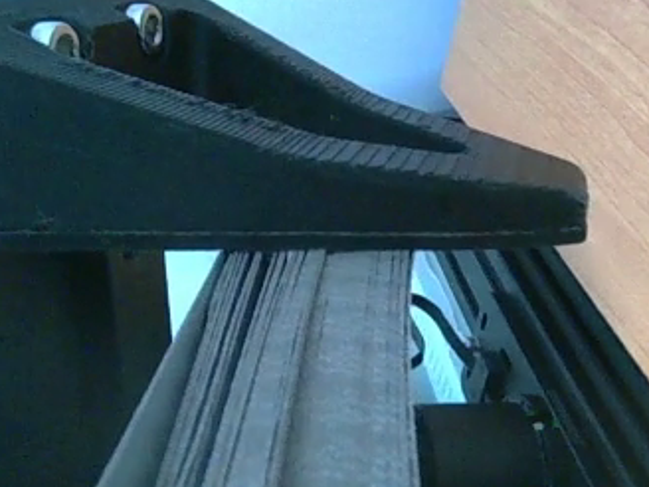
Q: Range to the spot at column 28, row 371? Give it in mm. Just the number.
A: 112
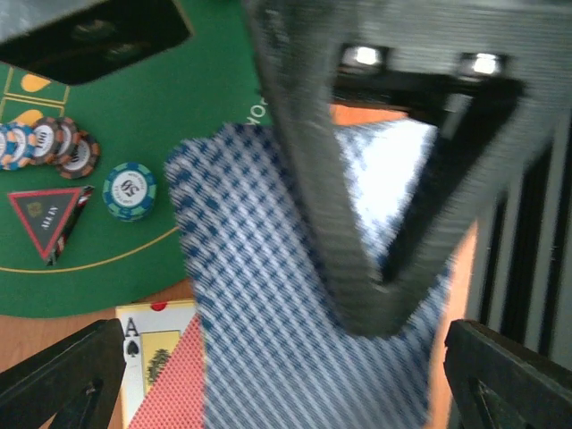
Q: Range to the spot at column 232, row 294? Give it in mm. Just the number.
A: 88
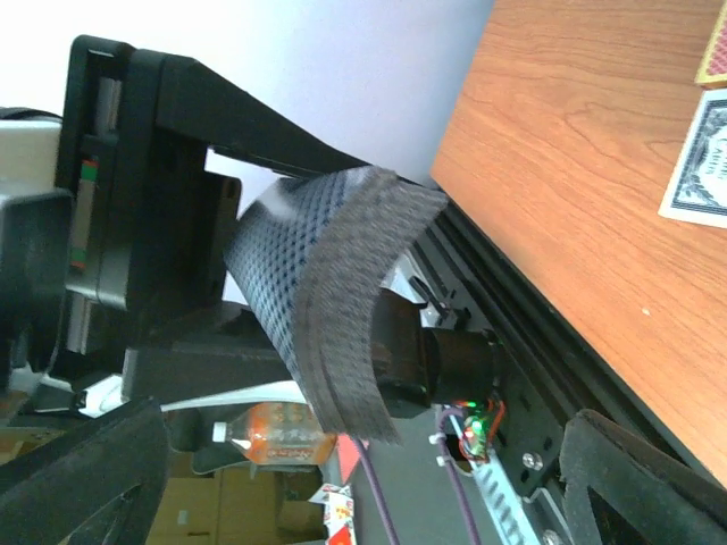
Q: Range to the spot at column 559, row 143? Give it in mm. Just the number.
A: 342
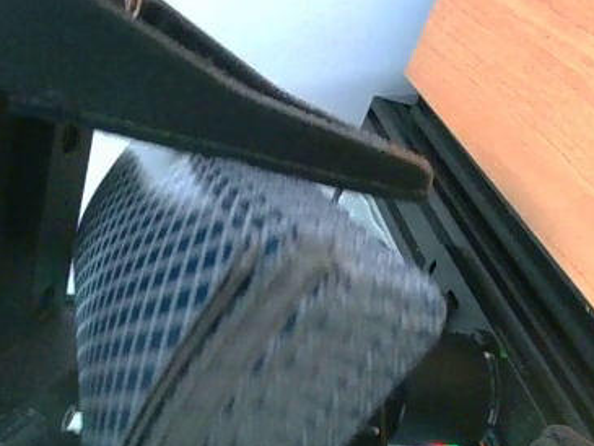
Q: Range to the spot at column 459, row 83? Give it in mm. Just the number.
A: 431
